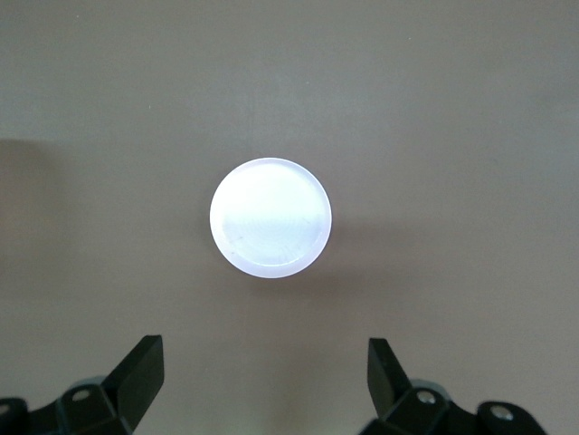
distance camera the surface at <451, 295>
(Unit: centimetres) Roughly is fine.
Answer:
56
Less than 20 cm between the lens and the surface at <553, 216>? Reply YES or NO.
Answer:
NO
I'm wondering how far the surface at <518, 391> is from the surface at <553, 216>. (Unit: centimetres) Roughly is fine.
Answer:
29
Estimate the real-world distance between the surface at <203, 55> and the surface at <546, 410>. (Unit: centimetres) Roughly is fine.
Answer:
79
Any idea how far the surface at <339, 261> is from the surface at <124, 224>? (Unit: centimetres) Roughly is fine.
Answer:
35
So how far away from us is the surface at <518, 391> in this picture? (Unit: centimetres) Roughly is fine.
Answer:
58
Depth of the surface at <124, 224> from the viewer? (Unit: centimetres) Roughly is fine.
Answer:
55
